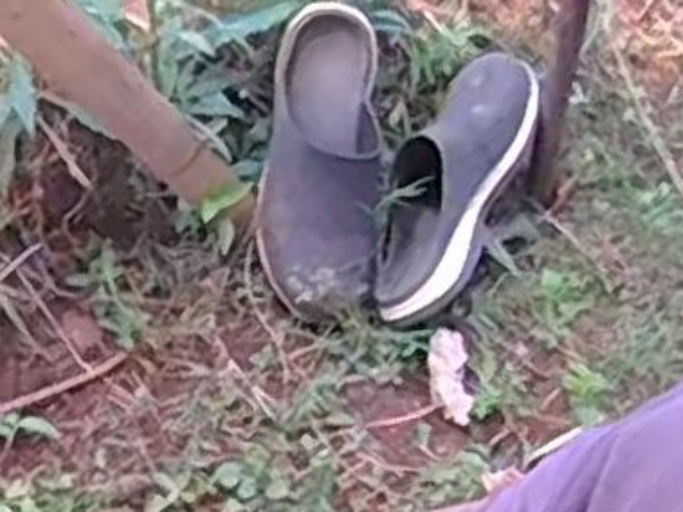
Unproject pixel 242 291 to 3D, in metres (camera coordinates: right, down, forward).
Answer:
(-0.087, 0.031, 1.044)

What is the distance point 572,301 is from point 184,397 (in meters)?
0.355

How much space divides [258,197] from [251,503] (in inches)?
11.07

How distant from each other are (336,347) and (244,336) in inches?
3.12

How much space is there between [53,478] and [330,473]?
0.691ft

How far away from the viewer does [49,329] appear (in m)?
0.992

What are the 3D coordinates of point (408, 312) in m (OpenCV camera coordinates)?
(0.055, 0.048, 1.002)

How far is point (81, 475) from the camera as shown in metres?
0.913

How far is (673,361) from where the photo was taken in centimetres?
100.4

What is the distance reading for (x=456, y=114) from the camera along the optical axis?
101.9 cm

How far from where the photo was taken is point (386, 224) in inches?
41.77

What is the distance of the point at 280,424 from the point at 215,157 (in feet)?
0.723

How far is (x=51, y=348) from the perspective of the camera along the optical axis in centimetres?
98.2

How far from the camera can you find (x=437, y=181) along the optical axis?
1.013 m

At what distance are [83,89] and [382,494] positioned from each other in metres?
0.379

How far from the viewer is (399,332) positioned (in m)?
0.997

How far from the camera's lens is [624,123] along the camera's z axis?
3.978ft

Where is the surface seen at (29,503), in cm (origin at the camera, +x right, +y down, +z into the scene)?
(-23.4, 18.6, 88.1)
